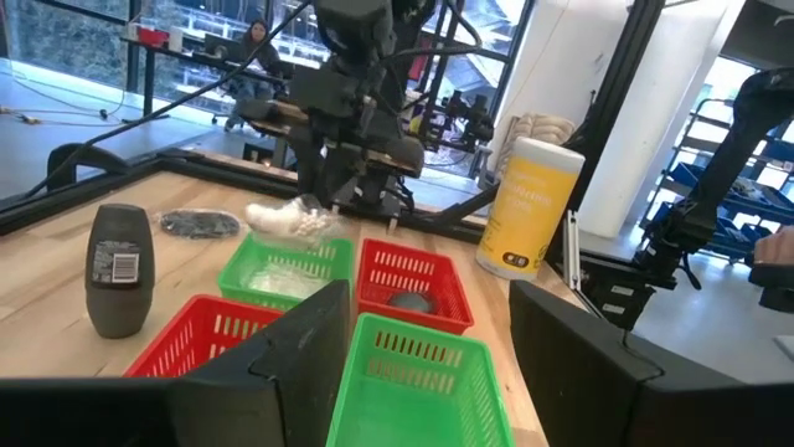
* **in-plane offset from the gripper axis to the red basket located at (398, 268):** 13 mm left, then 167 mm down
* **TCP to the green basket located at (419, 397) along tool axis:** 177 mm
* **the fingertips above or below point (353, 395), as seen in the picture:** above
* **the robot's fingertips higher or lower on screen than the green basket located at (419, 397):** higher
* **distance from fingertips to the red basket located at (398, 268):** 400 mm
